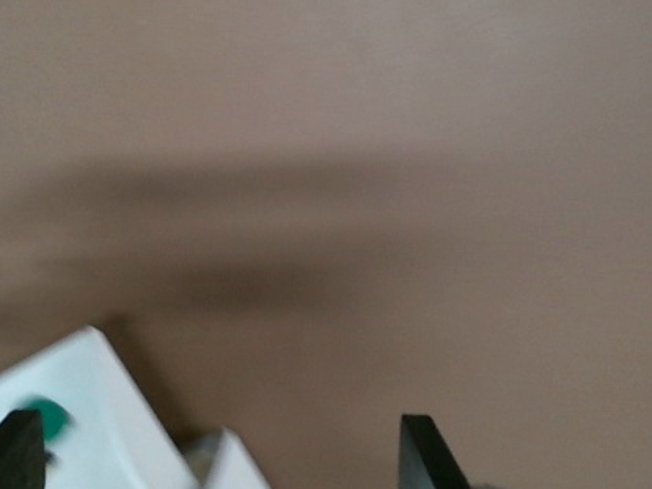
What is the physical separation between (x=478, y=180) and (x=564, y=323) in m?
0.131

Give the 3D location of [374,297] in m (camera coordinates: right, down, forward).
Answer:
(0.037, 0.041, 0.485)

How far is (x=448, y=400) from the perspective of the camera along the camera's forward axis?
50.5 centimetres

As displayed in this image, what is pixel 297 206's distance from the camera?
469 mm

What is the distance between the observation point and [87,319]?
1.628 ft

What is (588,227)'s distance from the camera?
0.468 metres

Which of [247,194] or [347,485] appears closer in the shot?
[247,194]

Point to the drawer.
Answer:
(110, 481)

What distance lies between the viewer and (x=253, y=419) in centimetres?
51.4

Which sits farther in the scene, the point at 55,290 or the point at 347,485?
the point at 347,485

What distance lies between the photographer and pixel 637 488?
519 millimetres

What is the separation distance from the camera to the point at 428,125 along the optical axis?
452 mm

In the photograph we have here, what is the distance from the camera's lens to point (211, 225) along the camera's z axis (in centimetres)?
47.4

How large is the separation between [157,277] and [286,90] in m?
0.182

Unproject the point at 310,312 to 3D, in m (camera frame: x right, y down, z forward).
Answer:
(-0.013, 0.053, 0.489)

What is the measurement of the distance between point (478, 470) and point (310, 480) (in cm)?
13.8

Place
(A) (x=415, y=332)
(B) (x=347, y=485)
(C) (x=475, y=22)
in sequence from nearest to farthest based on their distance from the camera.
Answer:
(C) (x=475, y=22) → (A) (x=415, y=332) → (B) (x=347, y=485)

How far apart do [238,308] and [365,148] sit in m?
0.163
